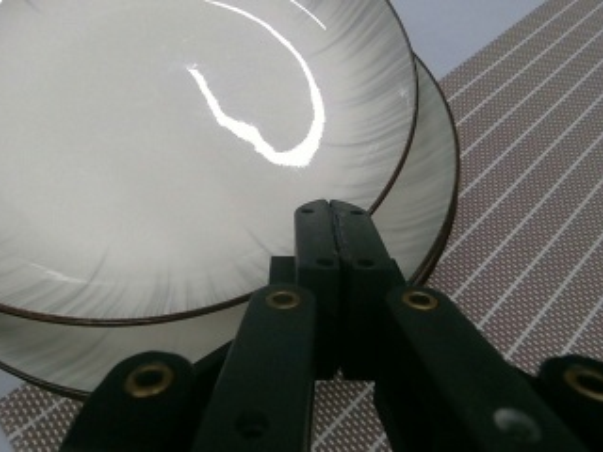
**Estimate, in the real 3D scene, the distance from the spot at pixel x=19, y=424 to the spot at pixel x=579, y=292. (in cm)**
19.4 cm

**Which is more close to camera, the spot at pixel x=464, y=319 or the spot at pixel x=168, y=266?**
the spot at pixel x=464, y=319

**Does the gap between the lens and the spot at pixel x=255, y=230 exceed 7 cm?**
yes

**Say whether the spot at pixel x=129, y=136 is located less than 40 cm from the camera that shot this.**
yes

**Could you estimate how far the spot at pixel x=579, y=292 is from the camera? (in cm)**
15.3 cm

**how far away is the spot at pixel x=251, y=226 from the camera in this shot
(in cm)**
15.6 cm

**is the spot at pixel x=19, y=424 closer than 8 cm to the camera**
no

